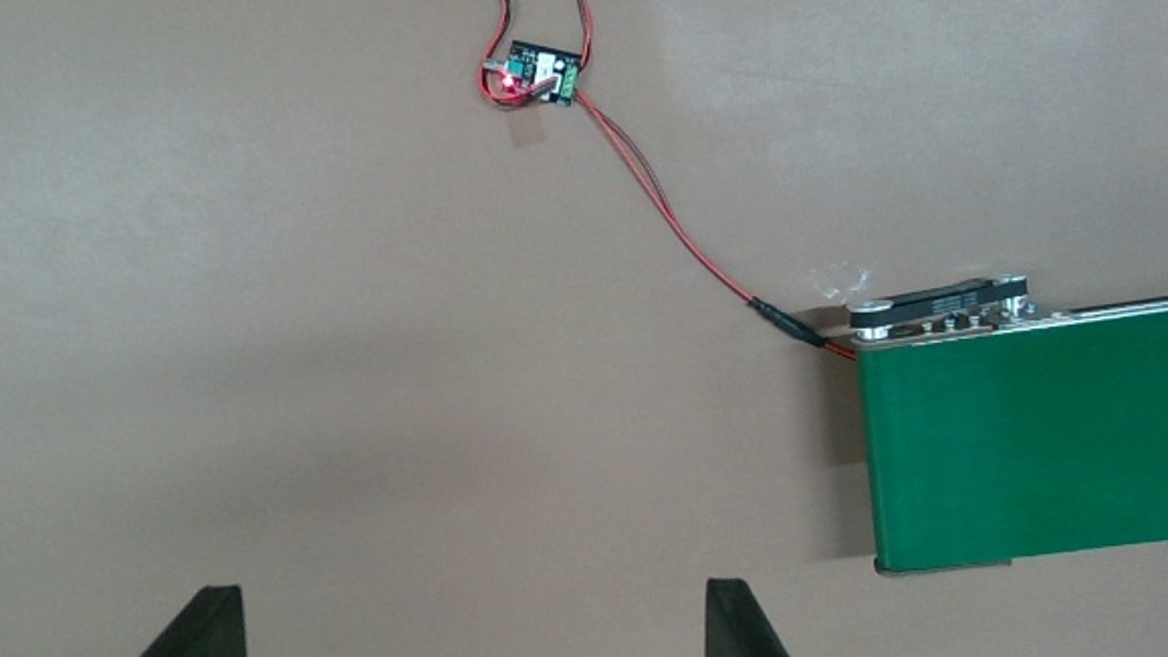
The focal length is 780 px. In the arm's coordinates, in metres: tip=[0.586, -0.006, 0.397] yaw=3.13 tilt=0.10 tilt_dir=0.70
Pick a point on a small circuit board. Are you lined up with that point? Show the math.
Small circuit board: at (533, 63)
Where the gripper would land: (558, 304)
Error right in the image ~ -0.015 m
Error up in the image ~ 0.168 m
Image right, in the arm's axes = (cos(yaw), sin(yaw)) = (cos(3.13), sin(3.13)) = (-1.000, 0.012)
Image up, in the arm's axes = (-sin(yaw), cos(yaw)) = (-0.012, -1.000)
Move = error right * image right + error up * image up = -0.015 * (-1.000, 0.012) + 0.168 * (-0.012, -1.000) = (0.013, -0.168) m
Goal = tip + move = (0.586, -0.006) + (0.013, -0.168) = (0.599, -0.174) m
Length of the move = sqrt(0.013**2 + (-0.168)**2) = 0.169 m
Lined up (within 0.02 m)? 0.169 >= 0.02, so no
